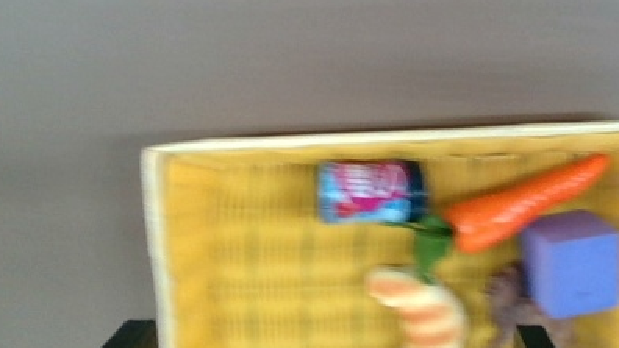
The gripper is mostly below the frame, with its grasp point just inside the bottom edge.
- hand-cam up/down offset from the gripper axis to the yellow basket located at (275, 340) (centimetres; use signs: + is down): 17.0
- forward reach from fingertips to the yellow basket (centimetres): 33.3
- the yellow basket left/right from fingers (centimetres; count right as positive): -7.7
